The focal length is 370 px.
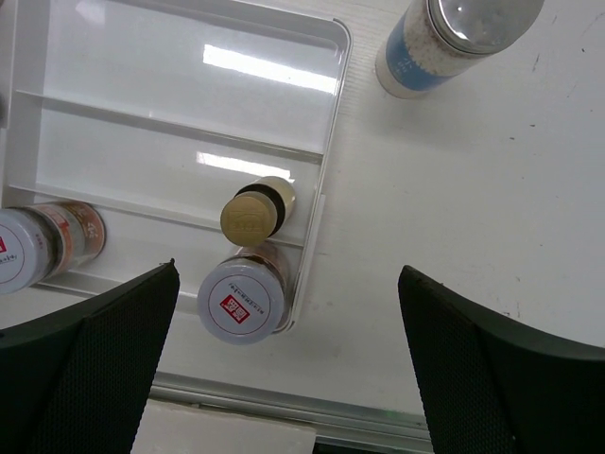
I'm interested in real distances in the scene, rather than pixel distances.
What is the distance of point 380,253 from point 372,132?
0.377 feet

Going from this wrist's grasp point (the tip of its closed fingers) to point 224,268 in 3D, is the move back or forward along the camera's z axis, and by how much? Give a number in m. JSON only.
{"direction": "forward", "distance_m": 0.110}

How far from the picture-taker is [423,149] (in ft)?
1.137

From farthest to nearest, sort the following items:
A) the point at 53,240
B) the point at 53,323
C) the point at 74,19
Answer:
1. the point at 74,19
2. the point at 53,240
3. the point at 53,323

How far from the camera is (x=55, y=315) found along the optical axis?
0.094 metres

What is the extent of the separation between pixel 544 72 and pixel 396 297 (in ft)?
0.819

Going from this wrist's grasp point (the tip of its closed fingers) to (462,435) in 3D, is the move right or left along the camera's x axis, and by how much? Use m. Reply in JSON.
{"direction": "right", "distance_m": 0.046}

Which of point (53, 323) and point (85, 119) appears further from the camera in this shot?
point (85, 119)

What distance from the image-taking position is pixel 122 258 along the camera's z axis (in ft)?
1.174

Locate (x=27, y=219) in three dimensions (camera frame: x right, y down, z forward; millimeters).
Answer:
(-199, -9, 265)

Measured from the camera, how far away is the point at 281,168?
34.3 centimetres

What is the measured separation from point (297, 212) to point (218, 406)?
22.7 centimetres

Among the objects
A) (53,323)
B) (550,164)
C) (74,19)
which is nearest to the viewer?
(53,323)

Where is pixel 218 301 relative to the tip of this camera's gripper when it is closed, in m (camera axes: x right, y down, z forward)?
(-0.053, 0.032, 0.113)

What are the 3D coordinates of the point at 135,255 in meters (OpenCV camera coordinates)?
(-0.162, 0.022, 0.357)

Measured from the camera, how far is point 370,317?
1.233 feet

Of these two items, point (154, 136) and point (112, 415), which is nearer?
point (112, 415)

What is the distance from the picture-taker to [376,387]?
1.280 feet

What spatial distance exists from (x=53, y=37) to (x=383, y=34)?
293mm

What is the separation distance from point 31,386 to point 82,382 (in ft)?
0.056

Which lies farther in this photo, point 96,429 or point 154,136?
point 154,136

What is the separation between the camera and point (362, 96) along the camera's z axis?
33.8cm

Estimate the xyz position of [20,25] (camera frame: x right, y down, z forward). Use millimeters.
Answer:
(-229, -168, 297)

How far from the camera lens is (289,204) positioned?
29.8cm

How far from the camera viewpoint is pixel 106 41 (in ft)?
1.063

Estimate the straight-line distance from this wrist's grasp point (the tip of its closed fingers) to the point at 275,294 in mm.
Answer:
117

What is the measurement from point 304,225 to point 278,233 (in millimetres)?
26
